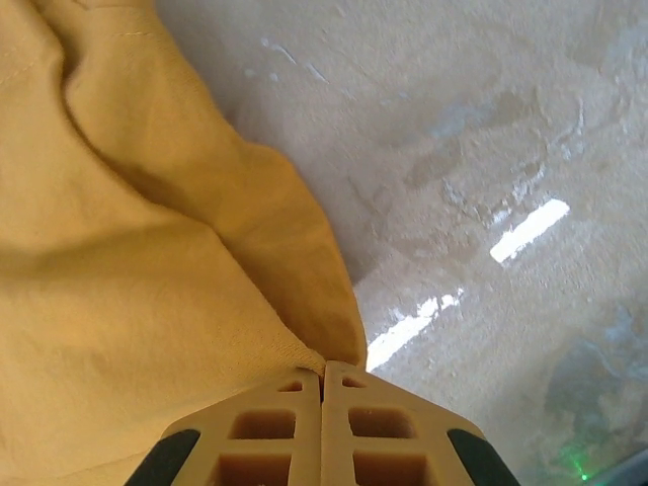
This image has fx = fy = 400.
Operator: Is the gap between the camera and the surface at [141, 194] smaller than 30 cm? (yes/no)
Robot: Yes.
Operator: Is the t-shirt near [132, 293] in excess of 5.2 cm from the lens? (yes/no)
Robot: Yes.
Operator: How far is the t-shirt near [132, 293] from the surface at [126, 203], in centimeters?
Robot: 3 cm.
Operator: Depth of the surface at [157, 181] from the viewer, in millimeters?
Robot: 123 mm.
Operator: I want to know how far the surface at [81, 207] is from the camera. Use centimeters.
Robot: 12 cm.
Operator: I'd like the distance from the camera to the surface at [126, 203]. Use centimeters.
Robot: 12 cm.
